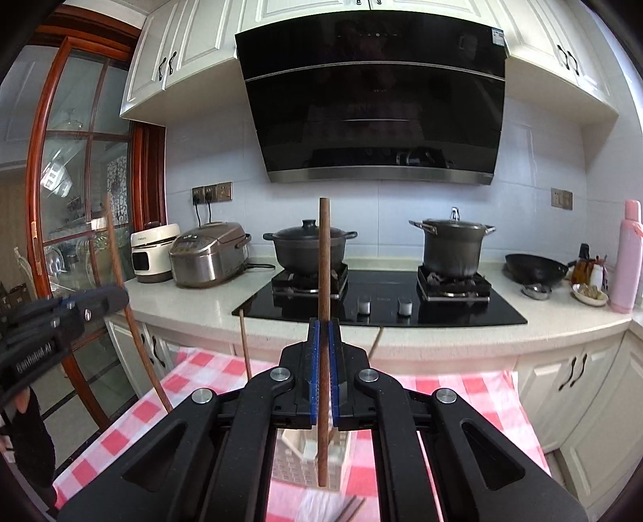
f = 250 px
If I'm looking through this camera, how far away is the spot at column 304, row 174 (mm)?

About 923 mm.

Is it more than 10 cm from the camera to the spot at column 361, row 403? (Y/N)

N.

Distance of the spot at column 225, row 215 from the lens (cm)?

About 114.8 cm.

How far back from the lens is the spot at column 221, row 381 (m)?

About 0.498 m.

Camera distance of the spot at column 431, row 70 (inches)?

About 21.5 in.

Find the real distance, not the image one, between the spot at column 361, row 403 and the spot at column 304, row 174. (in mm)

About 947 mm.

